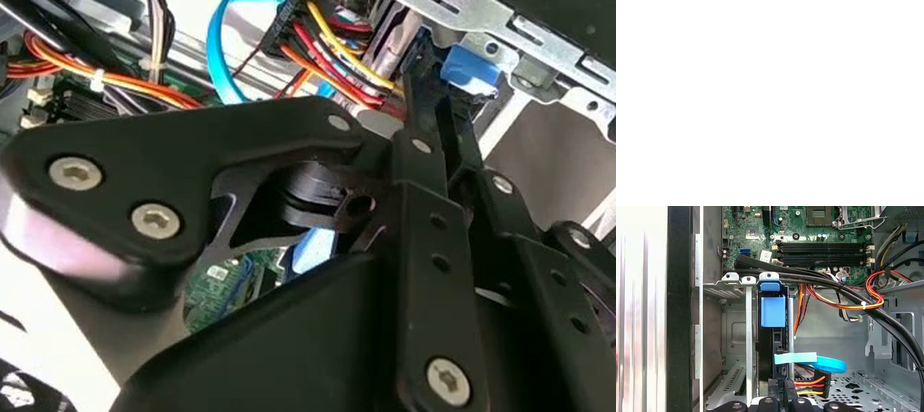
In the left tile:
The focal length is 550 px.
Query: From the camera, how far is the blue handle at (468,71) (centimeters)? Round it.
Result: 15
